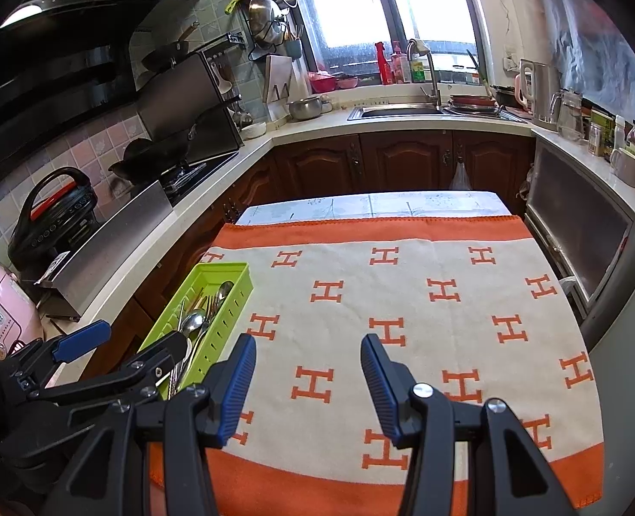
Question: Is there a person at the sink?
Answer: No, nobody is there.

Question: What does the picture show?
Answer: A kitchen with counters along the walls, a sink under a window, and robot grippers over a cloth-covered surface in the middle.

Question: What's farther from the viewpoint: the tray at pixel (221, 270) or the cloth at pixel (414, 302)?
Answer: The tray

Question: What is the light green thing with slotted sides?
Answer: It is a plastic basket.

